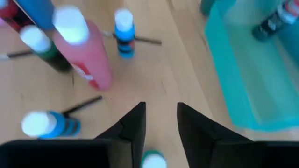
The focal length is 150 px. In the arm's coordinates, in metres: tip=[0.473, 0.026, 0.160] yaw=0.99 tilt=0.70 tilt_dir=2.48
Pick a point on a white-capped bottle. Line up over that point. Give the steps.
White-capped bottle: at (154, 160)
Where the gripper would land: (148, 124)
Error right in the image ~ 0.001 m
Error up in the image ~ -0.045 m
Image right, in the arm's axes = (cos(yaw), sin(yaw)) = (cos(0.99), sin(0.99)) = (0.549, 0.836)
Image up, in the arm's axes = (-sin(yaw), cos(yaw)) = (-0.836, 0.549)
Move = error right * image right + error up * image up = 0.001 * (0.549, 0.836) + (-0.045) * (-0.836, 0.549) = (0.038, -0.024) m
Target = tip + move = (0.473, 0.026) + (0.038, -0.024) = (0.511, 0.002) m
Length of the move = sqrt(0.038**2 + (-0.024)**2) = 0.045 m
Lined up already (within 0.02 m)? 0.045 >= 0.02, so no
